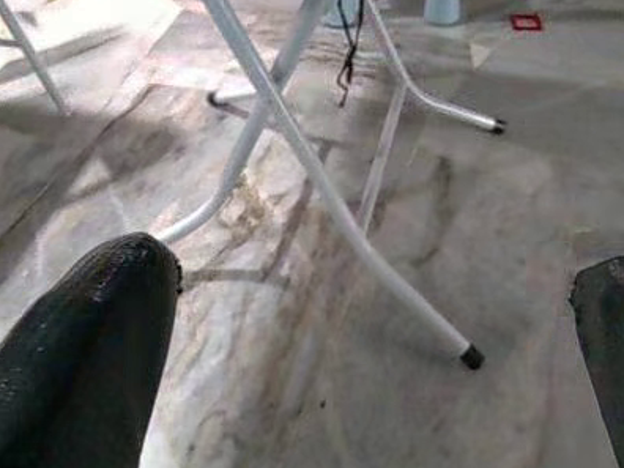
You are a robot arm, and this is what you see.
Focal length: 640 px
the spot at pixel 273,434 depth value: 82.5 centimeters.
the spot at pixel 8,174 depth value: 119.4 centimeters.
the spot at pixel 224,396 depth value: 86.4 centimeters.
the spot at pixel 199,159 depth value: 120.3 centimeters.
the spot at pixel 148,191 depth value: 114.6 centimeters.
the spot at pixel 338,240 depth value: 104.7 centimeters.
